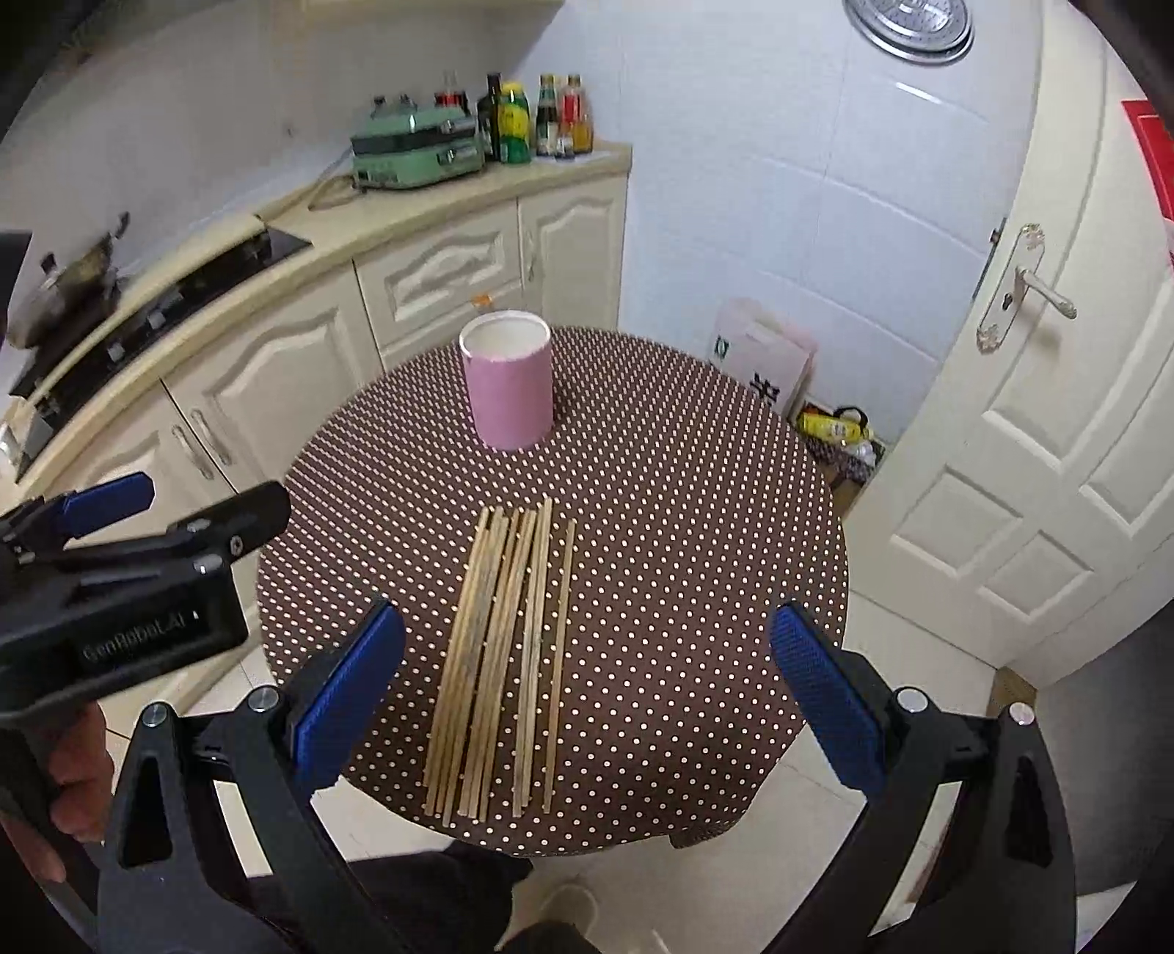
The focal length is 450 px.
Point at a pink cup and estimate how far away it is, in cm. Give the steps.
Pixel: (503, 402)
Opposite edges: (503, 310), (510, 450)
Span in the image = √((510 - 503)² + (450 - 310)²) = 140 px
Actual span ≈ 13.5 cm
Distance = focal length · actual span / span in the image = 450 · 13.5 / 140 = 43.4 cm
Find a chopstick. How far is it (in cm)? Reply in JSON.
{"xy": [569, 548], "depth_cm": 36.8}
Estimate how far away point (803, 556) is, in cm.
36.8
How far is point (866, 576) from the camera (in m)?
1.034
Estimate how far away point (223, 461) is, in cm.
62.8
